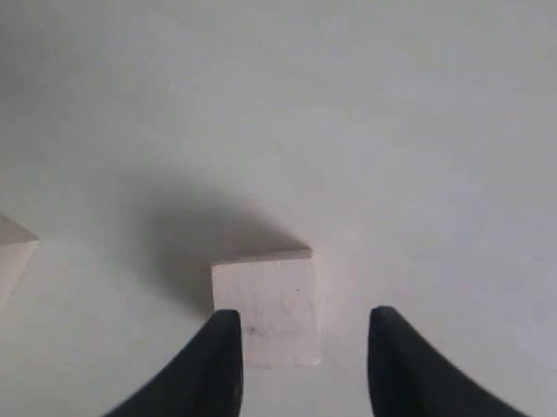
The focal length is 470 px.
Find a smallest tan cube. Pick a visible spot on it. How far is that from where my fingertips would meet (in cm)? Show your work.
Where the fingertips would meet: pixel (305, 346), depth ≈ 12.0 cm
Smallest tan cube: pixel (269, 288), depth ≈ 17.7 cm
Ahead = object depth − fingertip depth = 17.7 − 12.0 = 5.7 cm
Right of the fingertips ≈ -1.3 cm
Down from the fingertips ≈ -0.5 cm
Total distance = √(ahead² + right² + down²) = √(5.7² + (-1.3)² + (-0.5)²) = 5.9 cm
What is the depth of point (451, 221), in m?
0.214
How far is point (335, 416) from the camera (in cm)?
22.0
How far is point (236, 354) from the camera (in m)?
0.109
